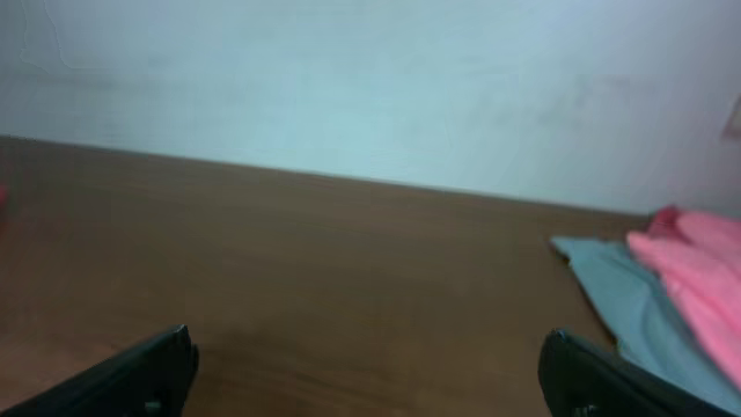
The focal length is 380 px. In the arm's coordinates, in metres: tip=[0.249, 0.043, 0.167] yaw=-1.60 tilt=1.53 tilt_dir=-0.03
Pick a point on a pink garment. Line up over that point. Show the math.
Pink garment: at (695, 266)
Going straight down, the gripper lands: below the image
Error right in the image: about 0.343 m
Error up in the image: about 0.249 m
Image right, in the arm's axes = (cos(yaw), sin(yaw)) = (cos(-1.60), sin(-1.60)) = (-0.029, -1.000)
Image up, in the arm's axes = (-sin(yaw), cos(yaw)) = (1.000, -0.029)
Move = error right * image right + error up * image up = 0.343 * (-0.029, -1.000) + 0.249 * (1.000, -0.029) = (0.239, -0.350) m
Goal = tip + move = (0.249, 0.043) + (0.239, -0.350) = (0.488, -0.307) m
Length of the move = sqrt(0.239^2 + (-0.350)^2) = 0.424 m
Lined up before moving (within 0.02 m)? 0.424 >= 0.02, so no
